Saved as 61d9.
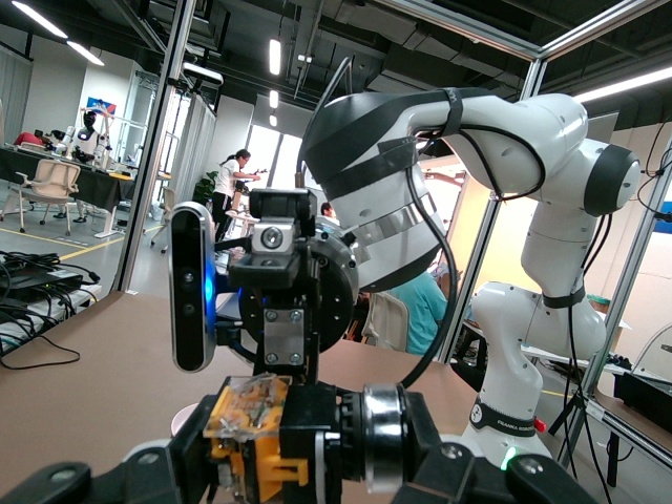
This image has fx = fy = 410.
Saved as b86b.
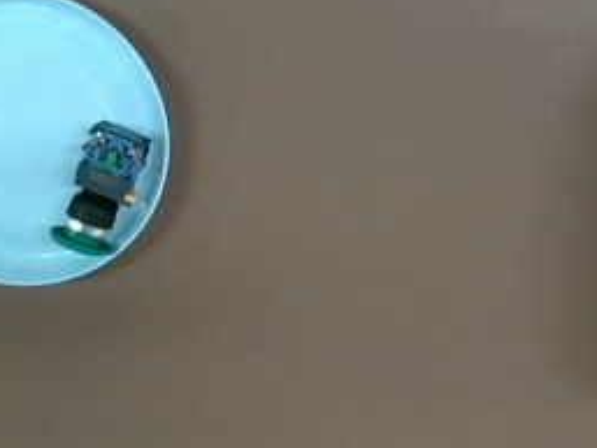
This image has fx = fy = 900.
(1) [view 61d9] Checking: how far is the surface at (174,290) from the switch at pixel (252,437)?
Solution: Around 10.3cm, point to point.
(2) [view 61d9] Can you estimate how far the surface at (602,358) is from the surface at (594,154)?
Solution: That's roughly 152.2cm.
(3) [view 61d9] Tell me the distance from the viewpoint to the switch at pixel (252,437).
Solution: Roughly 12.2cm.
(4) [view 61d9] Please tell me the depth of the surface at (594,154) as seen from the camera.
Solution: The camera is 53.2cm from the surface at (594,154).
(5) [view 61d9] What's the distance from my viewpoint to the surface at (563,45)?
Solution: About 135.8cm from the camera.
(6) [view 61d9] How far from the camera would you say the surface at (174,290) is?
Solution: Maybe 20.0cm.
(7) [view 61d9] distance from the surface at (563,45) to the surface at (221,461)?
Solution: approx 165.7cm
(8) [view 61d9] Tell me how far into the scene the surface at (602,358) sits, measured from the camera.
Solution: 171.0cm from the camera.
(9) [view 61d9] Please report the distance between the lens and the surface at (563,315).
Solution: Roughly 72.3cm.
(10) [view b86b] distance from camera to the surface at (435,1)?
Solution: The depth is 54.6cm.
